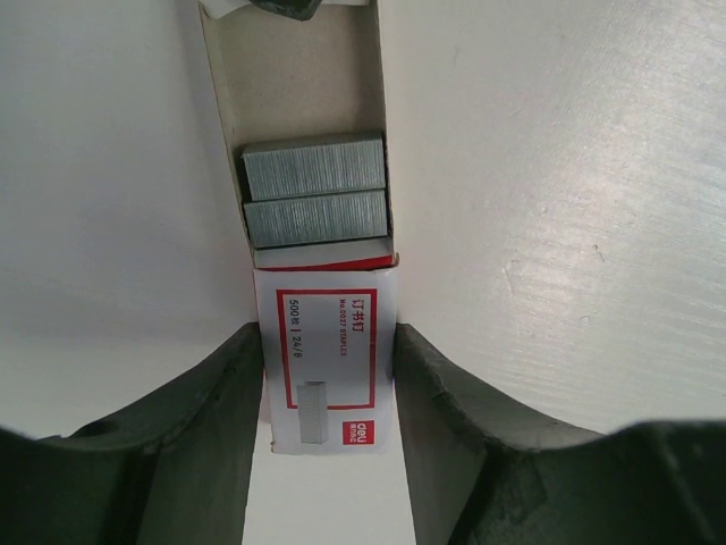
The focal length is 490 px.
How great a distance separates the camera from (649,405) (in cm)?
17.3

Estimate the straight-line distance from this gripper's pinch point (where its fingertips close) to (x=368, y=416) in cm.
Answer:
2.8

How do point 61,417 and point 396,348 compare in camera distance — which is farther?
point 61,417

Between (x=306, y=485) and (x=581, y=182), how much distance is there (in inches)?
5.59

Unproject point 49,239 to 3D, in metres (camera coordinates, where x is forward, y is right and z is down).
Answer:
(0.131, -0.088, -0.009)

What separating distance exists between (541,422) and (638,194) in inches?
3.39

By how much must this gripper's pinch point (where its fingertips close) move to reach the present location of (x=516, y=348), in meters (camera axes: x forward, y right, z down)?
(0.009, 0.060, 0.005)

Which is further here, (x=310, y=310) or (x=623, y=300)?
(x=623, y=300)

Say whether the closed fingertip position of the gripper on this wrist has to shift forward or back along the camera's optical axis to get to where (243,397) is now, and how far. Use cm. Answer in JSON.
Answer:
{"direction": "back", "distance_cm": 4.3}

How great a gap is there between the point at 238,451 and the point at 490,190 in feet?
0.29

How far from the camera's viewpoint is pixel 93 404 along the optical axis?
0.527ft

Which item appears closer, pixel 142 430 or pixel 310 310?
pixel 142 430

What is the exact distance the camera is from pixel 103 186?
12.5 cm

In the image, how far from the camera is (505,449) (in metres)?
0.06

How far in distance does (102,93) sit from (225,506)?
0.320 ft

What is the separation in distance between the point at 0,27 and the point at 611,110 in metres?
0.14

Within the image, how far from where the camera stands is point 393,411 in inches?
6.40

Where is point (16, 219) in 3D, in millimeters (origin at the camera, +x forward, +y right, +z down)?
(128, -95, -14)

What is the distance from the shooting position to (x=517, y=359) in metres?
0.16

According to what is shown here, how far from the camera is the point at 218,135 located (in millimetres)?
120

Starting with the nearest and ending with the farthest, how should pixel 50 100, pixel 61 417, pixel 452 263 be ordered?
1. pixel 50 100
2. pixel 452 263
3. pixel 61 417

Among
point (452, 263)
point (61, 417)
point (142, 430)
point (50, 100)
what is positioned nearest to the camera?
point (142, 430)

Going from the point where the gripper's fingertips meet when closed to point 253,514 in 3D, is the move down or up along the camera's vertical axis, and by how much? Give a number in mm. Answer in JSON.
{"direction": "down", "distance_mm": 79}

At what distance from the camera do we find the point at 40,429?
0.17 meters

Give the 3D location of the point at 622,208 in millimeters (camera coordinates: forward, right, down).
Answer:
(137, 70, -17)

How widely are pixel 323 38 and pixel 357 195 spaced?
36 millimetres

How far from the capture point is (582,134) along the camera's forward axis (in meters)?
0.13
